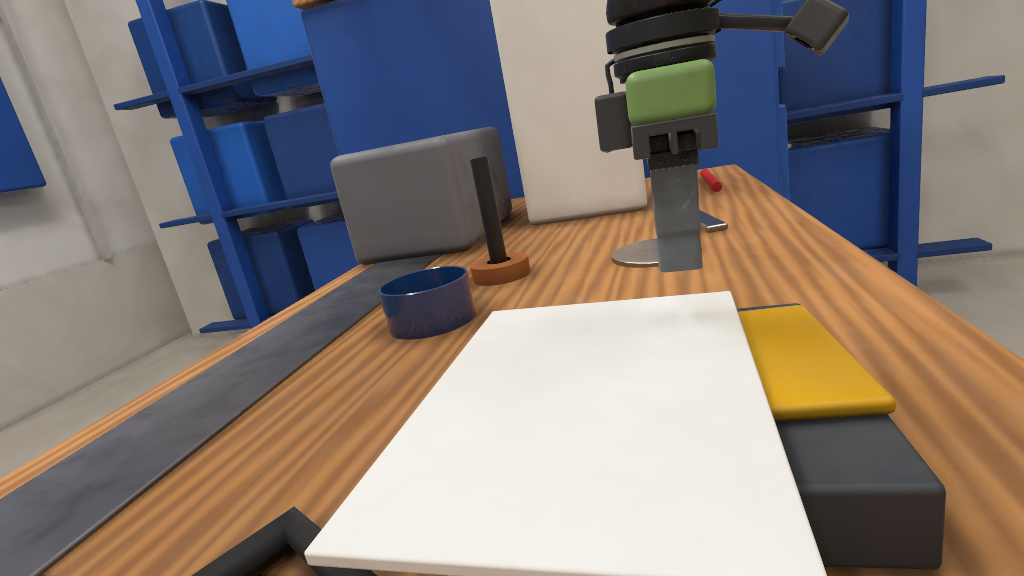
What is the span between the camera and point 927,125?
2527 millimetres

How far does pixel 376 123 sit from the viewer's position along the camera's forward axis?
172.4 cm

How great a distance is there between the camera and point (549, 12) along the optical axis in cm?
101.2

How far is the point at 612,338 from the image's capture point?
0.378 meters

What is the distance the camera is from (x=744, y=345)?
0.332 meters

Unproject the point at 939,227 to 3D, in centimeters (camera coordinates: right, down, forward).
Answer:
(210.6, -29.8, 265.4)

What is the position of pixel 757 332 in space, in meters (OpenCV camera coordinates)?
(0.165, 0.030, 0.363)

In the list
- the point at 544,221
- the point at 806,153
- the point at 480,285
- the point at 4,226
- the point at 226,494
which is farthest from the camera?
the point at 4,226

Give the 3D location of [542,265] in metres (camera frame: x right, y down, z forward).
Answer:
(0.048, -0.035, 0.842)

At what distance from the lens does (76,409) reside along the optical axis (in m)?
2.984

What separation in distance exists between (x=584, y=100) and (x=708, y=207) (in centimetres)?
31.5

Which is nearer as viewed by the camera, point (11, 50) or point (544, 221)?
point (544, 221)

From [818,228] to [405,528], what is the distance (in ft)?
2.404

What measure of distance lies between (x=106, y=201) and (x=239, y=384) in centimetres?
392.1

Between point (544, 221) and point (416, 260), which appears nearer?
point (416, 260)

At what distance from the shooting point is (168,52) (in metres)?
2.710

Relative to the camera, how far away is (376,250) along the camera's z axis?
106.2 centimetres

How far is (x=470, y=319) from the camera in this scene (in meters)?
0.658

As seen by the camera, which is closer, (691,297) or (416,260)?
(691,297)

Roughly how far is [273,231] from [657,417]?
10.323 ft

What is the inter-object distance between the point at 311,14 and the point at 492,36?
578mm

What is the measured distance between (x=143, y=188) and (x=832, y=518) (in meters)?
4.312

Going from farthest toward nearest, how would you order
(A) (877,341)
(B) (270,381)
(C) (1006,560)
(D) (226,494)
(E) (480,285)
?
(E) (480,285)
(B) (270,381)
(A) (877,341)
(D) (226,494)
(C) (1006,560)
